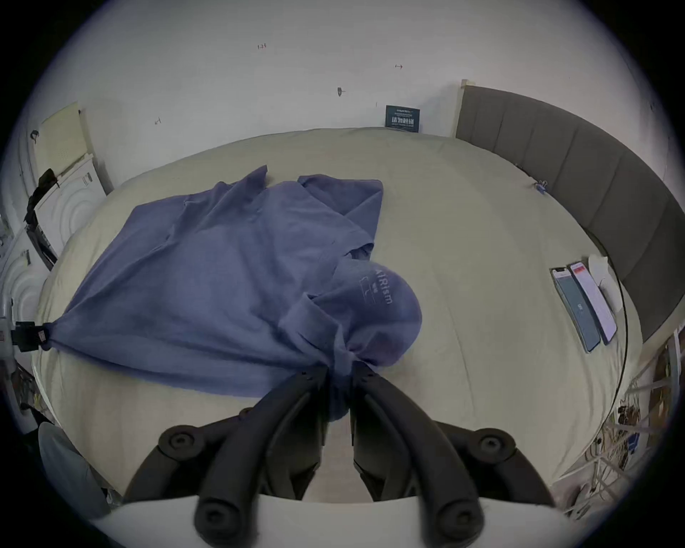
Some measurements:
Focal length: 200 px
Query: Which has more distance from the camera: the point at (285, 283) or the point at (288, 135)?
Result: The point at (288, 135).
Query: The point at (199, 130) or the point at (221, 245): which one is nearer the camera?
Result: The point at (221, 245).
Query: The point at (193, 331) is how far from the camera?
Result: 14.0 cm.
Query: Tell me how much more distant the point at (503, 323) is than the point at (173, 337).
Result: 2.3 cm.
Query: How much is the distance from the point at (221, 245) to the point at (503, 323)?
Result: 31.3 cm.
